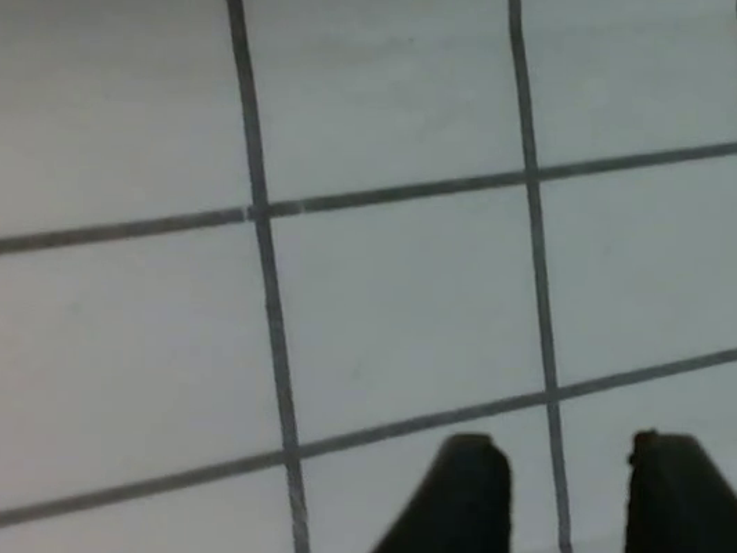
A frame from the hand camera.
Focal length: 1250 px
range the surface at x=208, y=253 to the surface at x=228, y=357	1.7 centimetres.
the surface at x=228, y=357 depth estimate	20.4 centimetres.
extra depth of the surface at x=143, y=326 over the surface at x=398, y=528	10.2 centimetres.
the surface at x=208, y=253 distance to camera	20.1 centimetres.
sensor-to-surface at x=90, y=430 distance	19.8 centimetres.
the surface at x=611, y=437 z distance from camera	22.7 centimetres.
